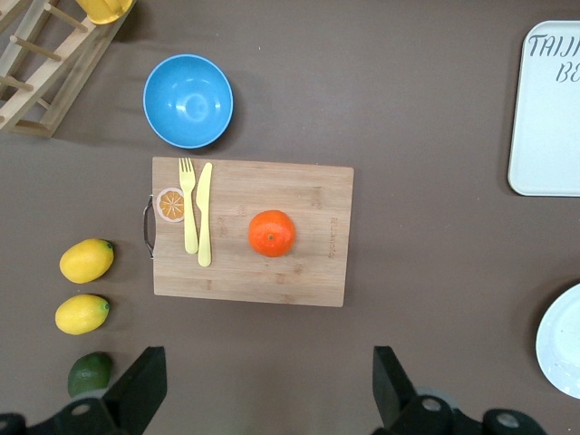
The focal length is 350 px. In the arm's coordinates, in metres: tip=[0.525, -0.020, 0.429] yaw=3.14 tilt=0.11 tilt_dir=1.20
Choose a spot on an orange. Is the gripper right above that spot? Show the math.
Orange: at (270, 234)
Where the gripper would land: (296, 210)
Offset right in the picture ≈ -0.038 m
Offset up in the picture ≈ -0.025 m
Picture right, in the arm's axes = (cos(yaw), sin(yaw)) = (cos(3.14), sin(3.14)) = (-1.000, 0.002)
Picture up, in the arm's axes = (-sin(yaw), cos(yaw)) = (-0.002, -1.000)
Move = offset right × picture right + offset up × picture up = -0.038 × (-1.000, 0.002) + (-0.025) × (-0.002, -1.000) = (0.038, 0.025) m
New position = tip + move = (0.525, -0.020) + (0.038, 0.025) = (0.563, 0.005) m
Length of the move = √(0.038² + 0.025²) = 0.045 m
Lined up (within 0.02 m)? 0.045 ≥ 0.02, so no
